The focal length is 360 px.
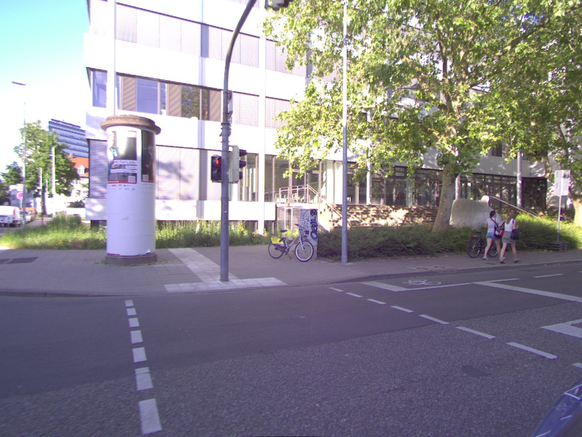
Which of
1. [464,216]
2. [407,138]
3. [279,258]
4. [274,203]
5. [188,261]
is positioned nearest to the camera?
[188,261]

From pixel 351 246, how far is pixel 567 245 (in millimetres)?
11185

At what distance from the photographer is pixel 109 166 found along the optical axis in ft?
33.6

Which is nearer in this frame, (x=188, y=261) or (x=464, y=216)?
(x=188, y=261)

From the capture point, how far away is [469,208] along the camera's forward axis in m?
15.9

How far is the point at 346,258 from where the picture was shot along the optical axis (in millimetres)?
11132

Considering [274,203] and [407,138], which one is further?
[274,203]

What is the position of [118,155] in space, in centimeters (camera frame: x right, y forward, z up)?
(-490, 1015, 172)

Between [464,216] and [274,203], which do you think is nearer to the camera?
[464,216]

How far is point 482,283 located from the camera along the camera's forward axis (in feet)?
28.3

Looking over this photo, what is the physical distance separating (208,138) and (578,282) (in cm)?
1898

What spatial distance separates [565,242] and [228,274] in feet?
49.7

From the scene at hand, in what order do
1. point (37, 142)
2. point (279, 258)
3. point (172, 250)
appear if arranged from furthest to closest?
point (37, 142)
point (172, 250)
point (279, 258)

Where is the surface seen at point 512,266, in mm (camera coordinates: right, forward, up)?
(7223, 11895, -1511)

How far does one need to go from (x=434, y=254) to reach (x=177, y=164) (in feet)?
50.3

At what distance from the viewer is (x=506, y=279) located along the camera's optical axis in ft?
30.1

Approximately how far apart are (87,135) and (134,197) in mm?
11790

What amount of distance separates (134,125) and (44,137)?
7661 centimetres

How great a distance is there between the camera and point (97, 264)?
10.1 metres

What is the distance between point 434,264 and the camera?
444 inches

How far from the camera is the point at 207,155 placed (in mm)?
22300

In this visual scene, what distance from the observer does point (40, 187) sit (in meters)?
74.0

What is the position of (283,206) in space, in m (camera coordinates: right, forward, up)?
(-0.53, 24.60, 0.78)
